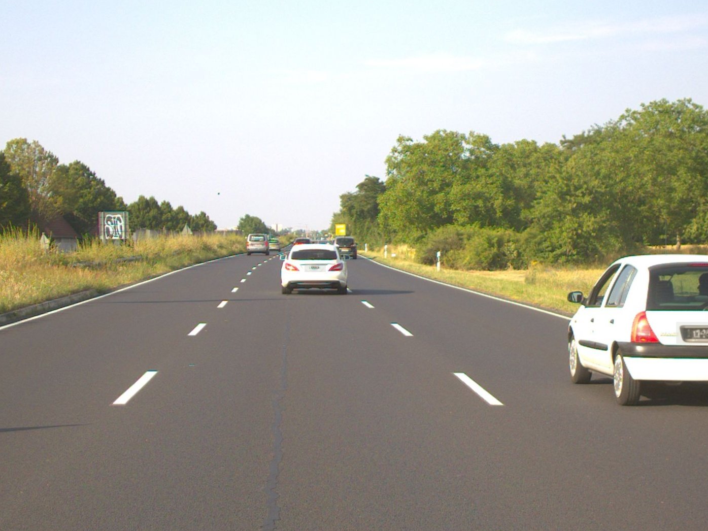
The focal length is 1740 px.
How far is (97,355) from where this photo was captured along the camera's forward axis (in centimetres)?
2327

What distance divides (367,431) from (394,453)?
1.59 meters

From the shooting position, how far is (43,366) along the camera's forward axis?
21.0 metres

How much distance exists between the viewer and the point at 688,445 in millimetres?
13303

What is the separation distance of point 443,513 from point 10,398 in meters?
8.07

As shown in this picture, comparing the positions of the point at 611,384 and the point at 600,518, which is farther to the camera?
the point at 611,384

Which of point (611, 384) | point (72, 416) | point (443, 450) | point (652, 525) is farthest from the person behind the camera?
point (611, 384)

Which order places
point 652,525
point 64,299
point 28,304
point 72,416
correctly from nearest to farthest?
point 652,525 < point 72,416 < point 28,304 < point 64,299

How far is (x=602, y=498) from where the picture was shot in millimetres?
10504

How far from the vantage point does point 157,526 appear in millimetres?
9356

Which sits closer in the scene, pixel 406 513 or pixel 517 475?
pixel 406 513

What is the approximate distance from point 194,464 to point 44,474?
1.10 metres

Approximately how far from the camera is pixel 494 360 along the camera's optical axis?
893 inches

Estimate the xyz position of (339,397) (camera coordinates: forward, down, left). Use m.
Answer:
(17.04, 1.28, 0.14)

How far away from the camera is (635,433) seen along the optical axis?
1420 cm

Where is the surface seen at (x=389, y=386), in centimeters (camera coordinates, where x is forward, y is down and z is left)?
(1852, 127, -38)

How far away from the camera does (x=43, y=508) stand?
32.9 ft

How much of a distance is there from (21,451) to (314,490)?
2765 millimetres

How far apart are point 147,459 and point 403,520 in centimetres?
322

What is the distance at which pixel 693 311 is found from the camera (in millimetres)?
15117

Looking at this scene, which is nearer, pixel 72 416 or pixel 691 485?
pixel 691 485

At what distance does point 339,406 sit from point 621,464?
179 inches

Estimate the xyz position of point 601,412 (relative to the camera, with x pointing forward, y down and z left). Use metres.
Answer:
(15.86, 1.33, -2.25)
